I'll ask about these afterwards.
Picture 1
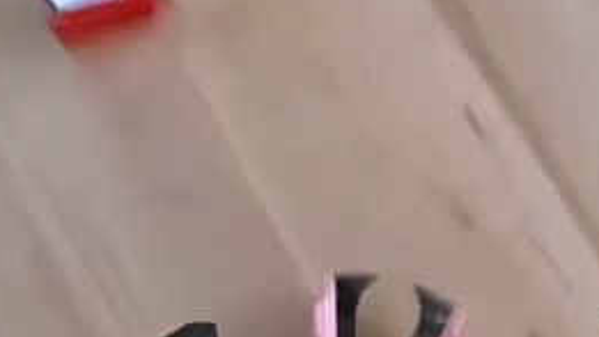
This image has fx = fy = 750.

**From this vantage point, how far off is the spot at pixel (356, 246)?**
246 millimetres

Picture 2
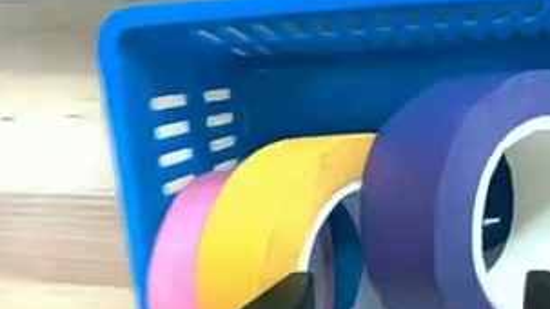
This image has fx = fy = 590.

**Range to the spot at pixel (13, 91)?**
209 millimetres

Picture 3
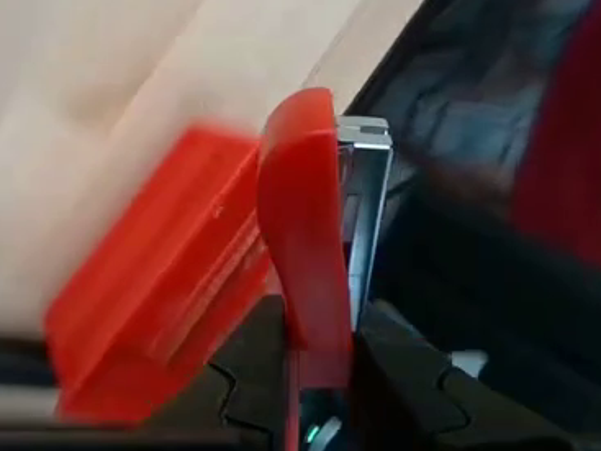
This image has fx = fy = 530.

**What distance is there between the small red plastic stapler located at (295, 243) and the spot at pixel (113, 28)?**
189 millimetres

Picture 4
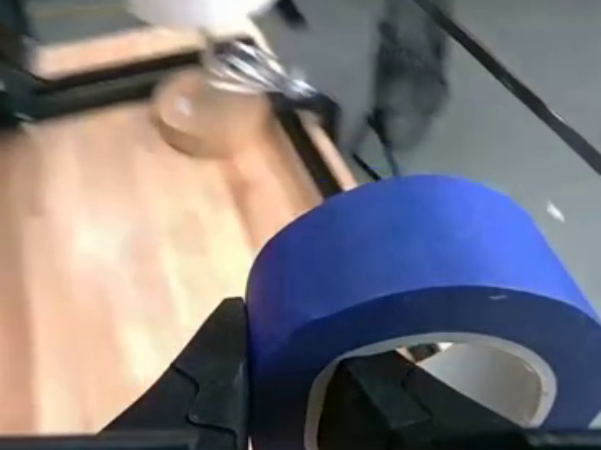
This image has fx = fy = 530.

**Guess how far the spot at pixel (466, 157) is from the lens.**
1931 millimetres

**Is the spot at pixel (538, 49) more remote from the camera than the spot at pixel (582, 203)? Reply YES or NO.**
YES

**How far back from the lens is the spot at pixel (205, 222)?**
567 millimetres

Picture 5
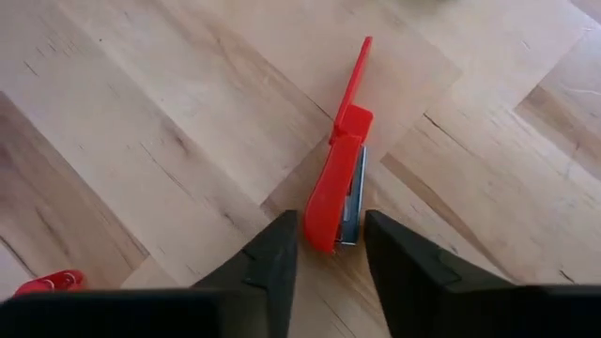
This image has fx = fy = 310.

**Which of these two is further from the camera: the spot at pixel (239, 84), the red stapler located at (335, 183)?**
The spot at pixel (239, 84)

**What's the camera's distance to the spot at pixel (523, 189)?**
122 millimetres

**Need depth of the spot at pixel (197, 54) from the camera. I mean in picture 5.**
136 millimetres

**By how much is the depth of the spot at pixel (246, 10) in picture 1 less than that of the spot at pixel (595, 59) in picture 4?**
2109 millimetres

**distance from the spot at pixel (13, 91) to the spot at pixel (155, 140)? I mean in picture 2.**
85 millimetres

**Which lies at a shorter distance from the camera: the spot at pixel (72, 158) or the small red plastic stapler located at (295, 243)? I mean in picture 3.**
The small red plastic stapler located at (295, 243)

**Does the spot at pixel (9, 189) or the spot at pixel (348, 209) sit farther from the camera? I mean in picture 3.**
The spot at pixel (9, 189)

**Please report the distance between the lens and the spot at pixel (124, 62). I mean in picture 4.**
738 millimetres

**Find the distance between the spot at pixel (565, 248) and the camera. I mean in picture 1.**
247 millimetres

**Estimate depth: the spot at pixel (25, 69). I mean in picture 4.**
689 millimetres

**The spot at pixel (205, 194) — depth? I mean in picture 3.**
238 millimetres

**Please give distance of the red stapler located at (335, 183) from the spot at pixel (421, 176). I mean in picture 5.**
43 millimetres

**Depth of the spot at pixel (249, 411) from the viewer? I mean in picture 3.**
60 millimetres

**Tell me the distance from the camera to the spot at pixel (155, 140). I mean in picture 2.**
147 millimetres

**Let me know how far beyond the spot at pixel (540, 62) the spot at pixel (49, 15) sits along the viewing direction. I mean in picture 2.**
37 millimetres

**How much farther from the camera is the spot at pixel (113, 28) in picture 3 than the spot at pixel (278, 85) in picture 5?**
89 millimetres

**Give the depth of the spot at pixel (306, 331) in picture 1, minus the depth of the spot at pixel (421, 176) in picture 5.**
112 millimetres

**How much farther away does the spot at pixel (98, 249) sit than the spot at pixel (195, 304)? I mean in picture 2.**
94 millimetres

